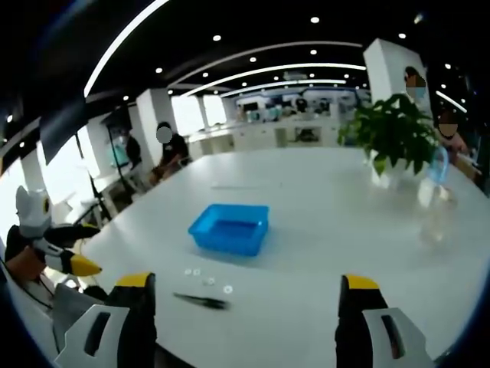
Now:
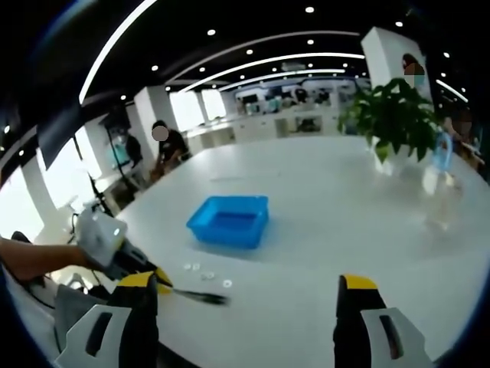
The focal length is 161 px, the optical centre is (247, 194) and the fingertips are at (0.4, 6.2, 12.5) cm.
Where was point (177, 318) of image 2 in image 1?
[176, 322]
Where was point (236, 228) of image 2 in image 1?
[237, 236]
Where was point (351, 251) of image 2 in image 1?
[348, 260]
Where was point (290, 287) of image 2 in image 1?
[290, 293]
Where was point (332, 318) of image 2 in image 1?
[334, 319]
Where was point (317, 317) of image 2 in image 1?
[316, 323]
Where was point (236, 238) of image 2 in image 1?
[237, 246]
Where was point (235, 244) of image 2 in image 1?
[236, 252]
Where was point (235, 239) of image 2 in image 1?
[236, 247]
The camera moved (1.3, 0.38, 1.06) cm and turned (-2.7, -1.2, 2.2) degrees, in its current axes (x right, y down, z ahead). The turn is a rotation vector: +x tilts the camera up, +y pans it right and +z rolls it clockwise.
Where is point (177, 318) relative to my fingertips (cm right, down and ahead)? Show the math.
In image 1: (176, 322)
Lens distortion: too large to triangulate
Depth by eye ≈ 20.0 cm
Right of the camera ≈ -12.3 cm
Down from the camera ≈ 21.8 cm
Offset = (right, down, depth) - fingertips = (-12.3, 21.8, 20.0) - (0.4, 6.2, 12.5) = (-12.7, 15.6, 7.5) cm
Between the fingers? no
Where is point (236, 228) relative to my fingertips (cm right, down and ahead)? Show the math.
In image 1: (237, 236)
Lens distortion: small
Corrected for the turn = (237, 236) rotated by (2.7, 1.2, -2.2) degrees = (242, 228)
Disparity in x = 242 - 236 = 6 px, too small to triangulate
Depth by eye ≈ 38.2 cm
Right of the camera ≈ -2.5 cm
Down from the camera ≈ 8.2 cm
Offset = (right, down, depth) - fingertips = (-2.5, 8.2, 38.2) - (0.4, 6.2, 12.5) = (-2.9, 2.0, 25.7) cm
Between the fingers? no
